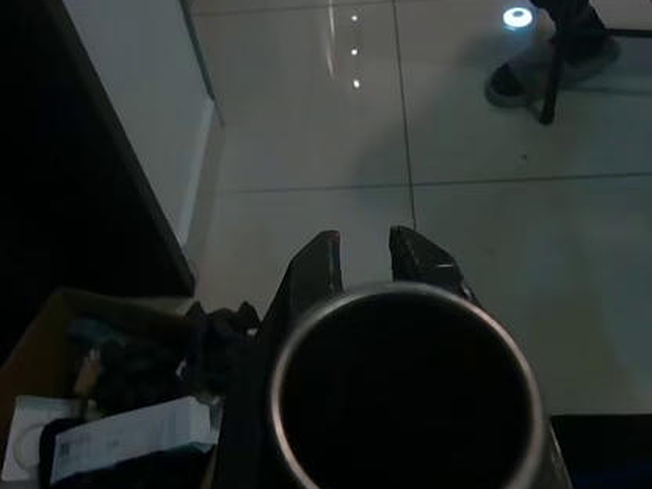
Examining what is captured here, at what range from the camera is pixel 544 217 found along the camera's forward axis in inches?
34.04

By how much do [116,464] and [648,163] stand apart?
789 mm

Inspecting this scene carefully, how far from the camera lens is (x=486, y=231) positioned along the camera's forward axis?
859 mm

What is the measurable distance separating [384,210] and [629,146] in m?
0.37

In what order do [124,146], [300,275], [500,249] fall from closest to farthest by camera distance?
[300,275] → [124,146] → [500,249]

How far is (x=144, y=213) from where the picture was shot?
65.7 cm

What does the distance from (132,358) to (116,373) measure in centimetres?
1.9

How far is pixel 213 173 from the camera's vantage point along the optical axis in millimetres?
908

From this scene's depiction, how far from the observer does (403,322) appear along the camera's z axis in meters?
0.06

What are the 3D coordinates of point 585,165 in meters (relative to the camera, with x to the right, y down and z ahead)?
(0.373, -0.114, 0.898)

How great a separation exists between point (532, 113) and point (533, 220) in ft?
0.62

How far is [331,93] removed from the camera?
1.00m

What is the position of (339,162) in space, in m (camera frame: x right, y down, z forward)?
(0.019, -0.122, 0.928)

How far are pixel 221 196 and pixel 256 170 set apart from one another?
66mm

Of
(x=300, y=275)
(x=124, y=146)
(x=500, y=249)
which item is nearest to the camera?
(x=300, y=275)

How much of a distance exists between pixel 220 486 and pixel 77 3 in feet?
1.68

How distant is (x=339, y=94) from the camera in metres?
0.99

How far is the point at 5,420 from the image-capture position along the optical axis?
23.25 inches

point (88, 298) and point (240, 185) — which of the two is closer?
point (88, 298)

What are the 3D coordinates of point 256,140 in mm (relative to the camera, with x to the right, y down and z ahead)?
(-108, -160, 958)

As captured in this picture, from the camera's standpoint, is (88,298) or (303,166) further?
(303,166)

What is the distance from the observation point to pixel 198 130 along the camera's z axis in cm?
86.4

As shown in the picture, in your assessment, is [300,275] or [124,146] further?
[124,146]
